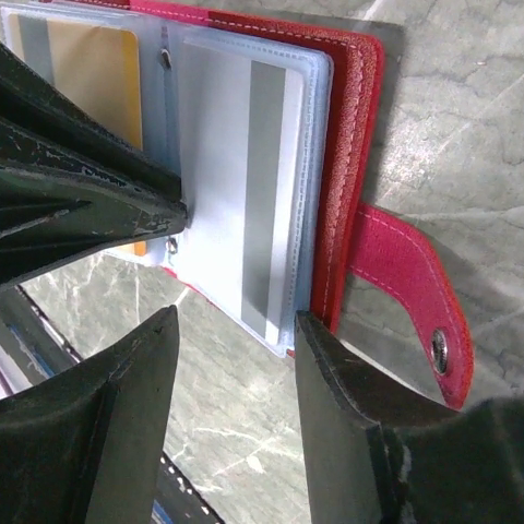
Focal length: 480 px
[request] Fingertips to the grey card at [239, 185], what's the distance? (Unit: inches)
[reply] Approx. 1.6 in
